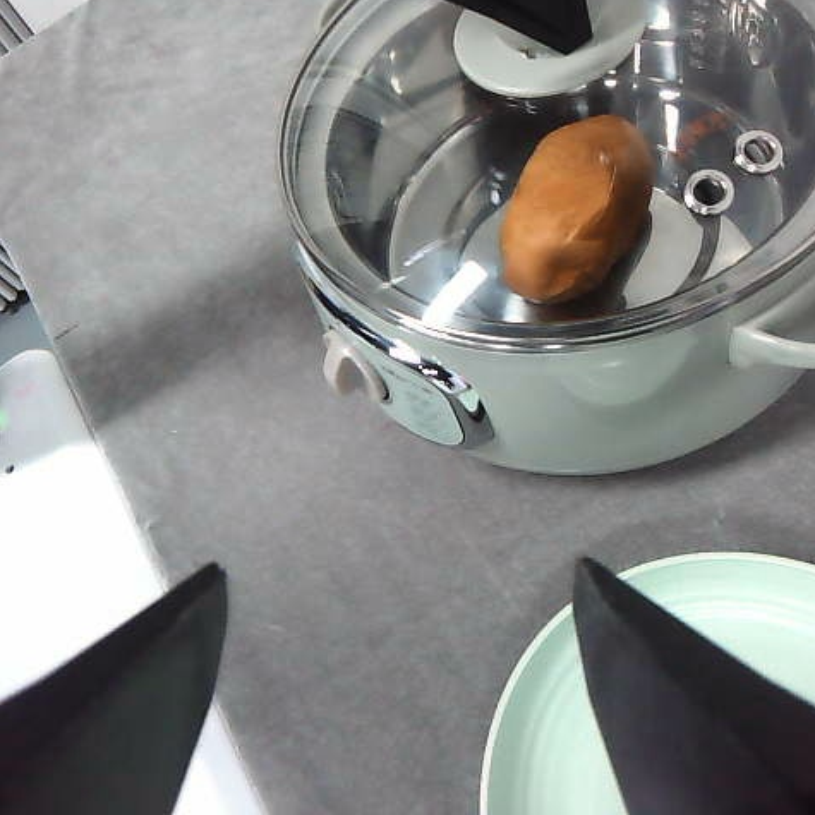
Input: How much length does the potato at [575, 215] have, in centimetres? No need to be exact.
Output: I'd say 9 cm.
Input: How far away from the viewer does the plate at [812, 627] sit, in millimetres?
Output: Close to 318 mm.
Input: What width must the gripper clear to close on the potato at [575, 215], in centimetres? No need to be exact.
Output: Around 6 cm across.
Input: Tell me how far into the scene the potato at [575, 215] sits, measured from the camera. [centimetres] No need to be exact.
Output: I'd estimate 33 cm.
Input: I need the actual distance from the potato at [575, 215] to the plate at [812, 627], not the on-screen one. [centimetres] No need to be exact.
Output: Around 19 cm.
